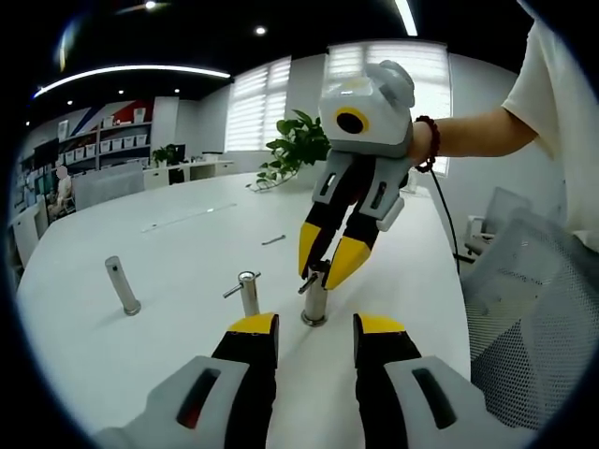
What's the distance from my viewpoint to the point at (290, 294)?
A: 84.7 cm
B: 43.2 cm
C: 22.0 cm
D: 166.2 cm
C
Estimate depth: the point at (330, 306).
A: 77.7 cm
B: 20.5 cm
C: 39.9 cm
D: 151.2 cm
B
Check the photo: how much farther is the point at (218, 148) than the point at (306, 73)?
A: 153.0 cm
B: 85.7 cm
A
